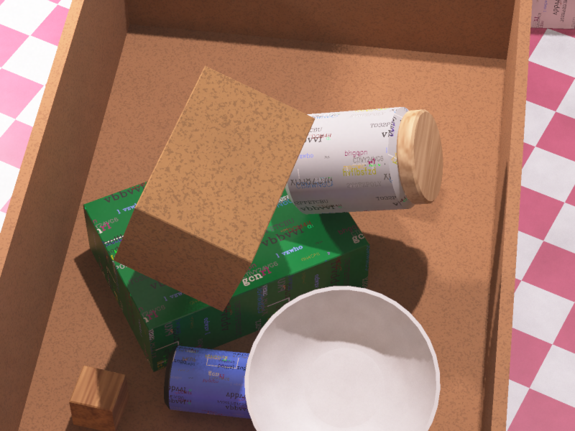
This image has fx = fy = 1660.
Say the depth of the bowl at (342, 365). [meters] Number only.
1.34

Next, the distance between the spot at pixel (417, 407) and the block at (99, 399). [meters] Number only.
0.26

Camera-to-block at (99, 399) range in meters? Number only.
1.35

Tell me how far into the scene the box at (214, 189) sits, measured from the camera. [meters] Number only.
1.25

